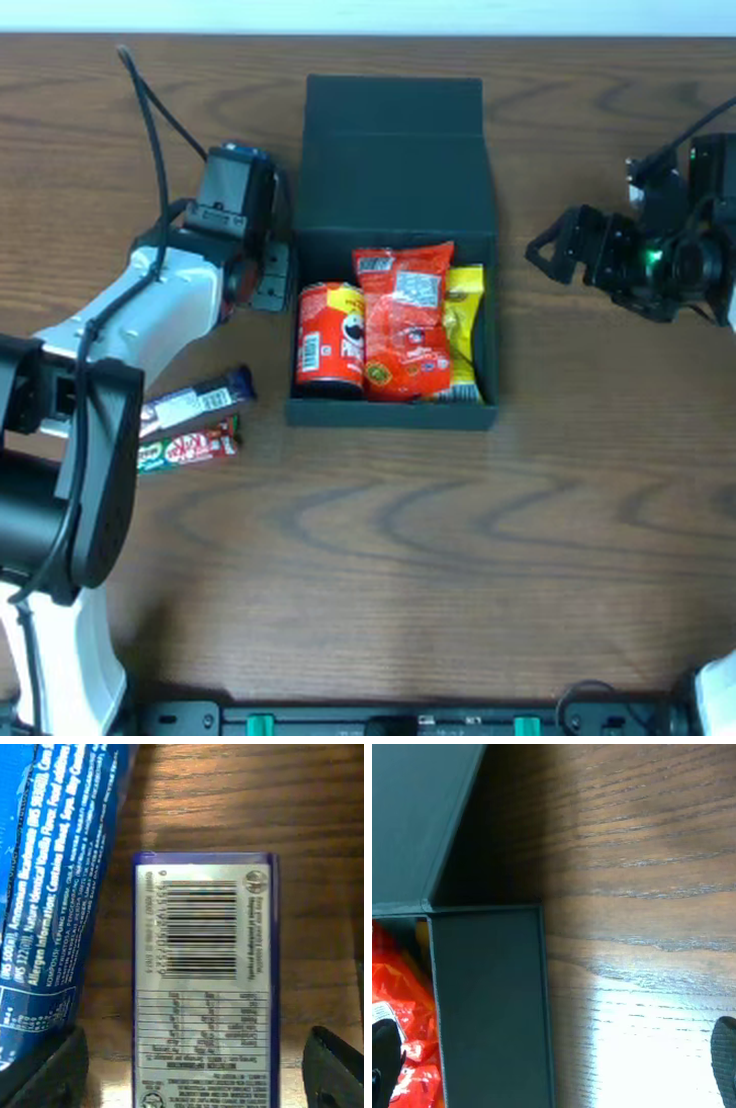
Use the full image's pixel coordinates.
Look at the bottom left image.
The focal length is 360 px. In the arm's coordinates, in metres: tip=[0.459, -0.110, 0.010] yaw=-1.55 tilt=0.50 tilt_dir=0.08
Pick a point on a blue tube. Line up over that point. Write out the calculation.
Blue tube: pixel (3, 919)
Where the gripper would land: (189, 1045)
Offset right in the image ≈ -0.038 m
Offset up in the image ≈ 0.032 m
Image right, in the arm's axes = (cos(yaw), sin(yaw)) = (cos(-1.55), sin(-1.55)) = (0.021, -1.000)
Image up, in the arm's axes = (-sin(yaw), cos(yaw)) = (1.000, 0.021)
Move = offset right · image right + offset up · image up = -0.038 · (0.021, -1.000) + 0.032 · (1.000, 0.021) = (0.031, 0.039) m
New position = tip + move = (0.459, -0.110) + (0.031, 0.039) = (0.490, -0.071) m
Distance to move = √(0.031² + 0.039²) = 0.050 m
Lined up already (within 0.02 m)? 0.050 ≥ 0.02, so no
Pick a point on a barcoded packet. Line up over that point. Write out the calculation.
Barcoded packet: pixel (206, 941)
Where the gripper would land: (189, 1045)
Offset right in the image ≈ 0.005 m
Offset up in the image ≈ 0.028 m
Image right, in the arm's axes = (cos(yaw), sin(yaw)) = (cos(-1.55), sin(-1.55)) = (0.021, -1.000)
Image up, in the arm's axes = (-sin(yaw), cos(yaw)) = (1.000, 0.021)
Move = offset right · image right + offset up · image up = 0.005 · (0.021, -1.000) + 0.028 · (1.000, 0.021) = (0.028, -0.004) m
New position = tip + move = (0.459, -0.110) + (0.028, -0.004) = (0.487, -0.114) m
Distance to move = √(0.028² + (-0.004)²) = 0.028 m
Lined up already (within 0.02 m)? 0.028 ≥ 0.02, so no
